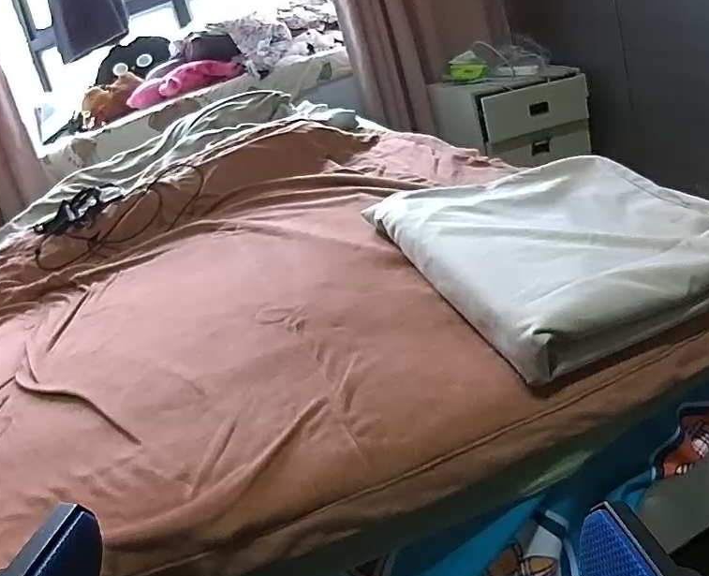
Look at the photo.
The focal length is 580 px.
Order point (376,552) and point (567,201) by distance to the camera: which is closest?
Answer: point (376,552)
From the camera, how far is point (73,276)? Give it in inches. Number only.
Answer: 40.5
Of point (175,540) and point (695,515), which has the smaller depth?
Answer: point (175,540)
